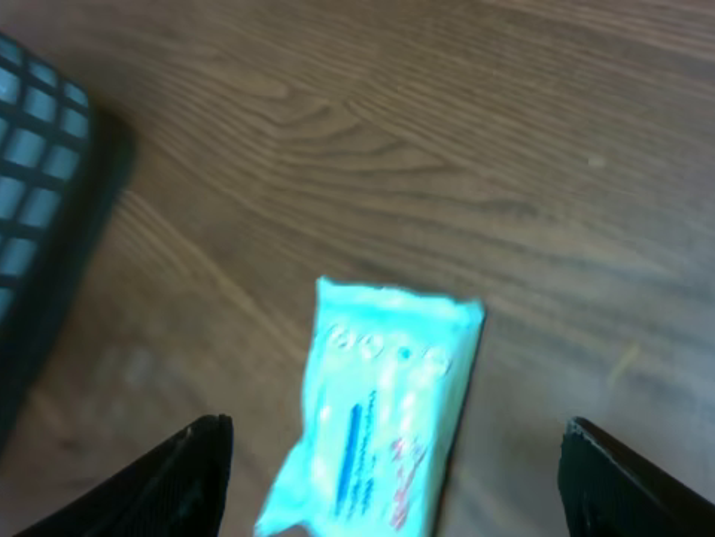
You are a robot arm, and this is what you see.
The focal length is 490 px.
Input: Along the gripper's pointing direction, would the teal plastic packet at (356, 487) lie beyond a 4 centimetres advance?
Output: Yes
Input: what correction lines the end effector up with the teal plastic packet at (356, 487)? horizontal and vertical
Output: Needs 1.7 centimetres to the left and 10.7 centimetres down to point at the teal plastic packet at (356, 487).
